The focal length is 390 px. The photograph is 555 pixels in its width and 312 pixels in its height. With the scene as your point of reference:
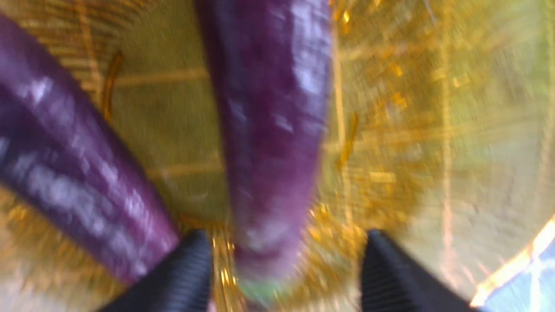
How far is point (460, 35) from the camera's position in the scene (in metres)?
0.165

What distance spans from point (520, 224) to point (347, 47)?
0.400 ft

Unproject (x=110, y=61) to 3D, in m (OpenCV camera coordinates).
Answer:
(-0.064, -0.038, 0.149)

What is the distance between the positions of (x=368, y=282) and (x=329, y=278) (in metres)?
0.076

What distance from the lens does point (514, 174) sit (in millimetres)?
183

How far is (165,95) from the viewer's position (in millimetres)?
155

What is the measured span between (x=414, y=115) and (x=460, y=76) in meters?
0.025

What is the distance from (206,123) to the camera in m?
0.159

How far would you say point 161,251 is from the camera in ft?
0.454

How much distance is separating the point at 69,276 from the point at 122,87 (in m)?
0.080

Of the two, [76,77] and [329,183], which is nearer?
[76,77]

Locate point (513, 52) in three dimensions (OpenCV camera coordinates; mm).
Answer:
(97, -45, 163)

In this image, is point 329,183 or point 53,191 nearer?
point 53,191

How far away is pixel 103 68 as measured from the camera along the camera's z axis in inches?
5.88

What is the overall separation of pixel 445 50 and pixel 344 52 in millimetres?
43

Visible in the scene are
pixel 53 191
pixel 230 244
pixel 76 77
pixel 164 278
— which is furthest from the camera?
pixel 230 244

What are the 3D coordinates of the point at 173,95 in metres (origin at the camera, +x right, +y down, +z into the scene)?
(-0.042, -0.026, 0.155)

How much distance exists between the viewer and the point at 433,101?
17.1 cm

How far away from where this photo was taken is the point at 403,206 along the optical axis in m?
0.179

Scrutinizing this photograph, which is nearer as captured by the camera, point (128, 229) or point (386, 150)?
point (128, 229)

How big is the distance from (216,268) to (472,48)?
0.475 feet

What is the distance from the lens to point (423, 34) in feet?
0.538

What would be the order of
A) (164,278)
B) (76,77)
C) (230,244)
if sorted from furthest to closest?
(230,244) → (76,77) → (164,278)
